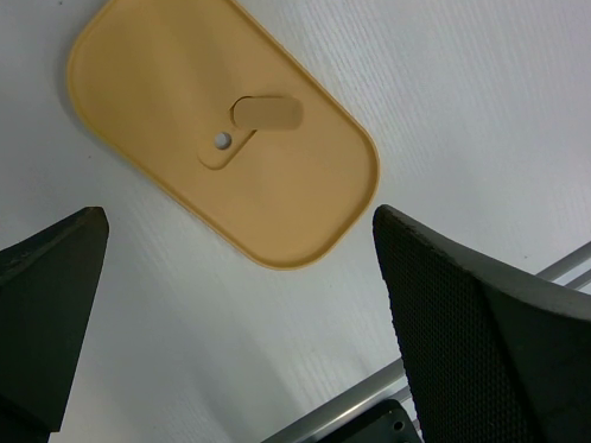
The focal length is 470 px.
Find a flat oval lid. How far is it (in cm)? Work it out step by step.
Pixel: (203, 87)
Edges: (100, 11), (347, 230)
Span in the image = √((347 - 100)² + (230 - 11)²) = 330 px
True span ≈ 18.9 cm
Distance from the camera = focal length × true span / span in the image = 470 × 18.9 / 330 = 26.9 cm
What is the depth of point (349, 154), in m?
0.28
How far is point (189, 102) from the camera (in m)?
0.25
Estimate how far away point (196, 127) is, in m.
0.26
